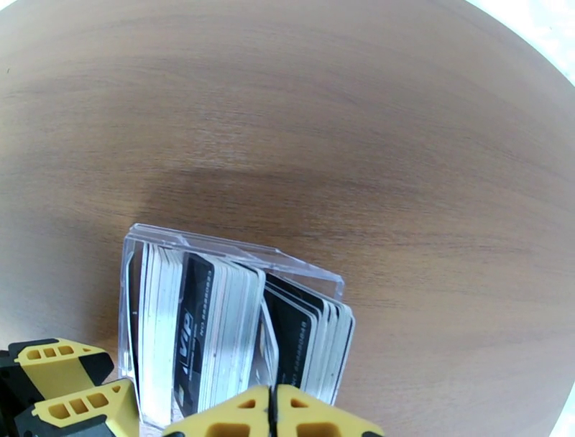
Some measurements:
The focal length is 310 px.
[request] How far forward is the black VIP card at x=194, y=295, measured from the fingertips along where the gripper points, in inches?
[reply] The black VIP card at x=194, y=295: 1.5 in.
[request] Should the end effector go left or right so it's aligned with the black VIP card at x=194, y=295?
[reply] Going by the photo, left.
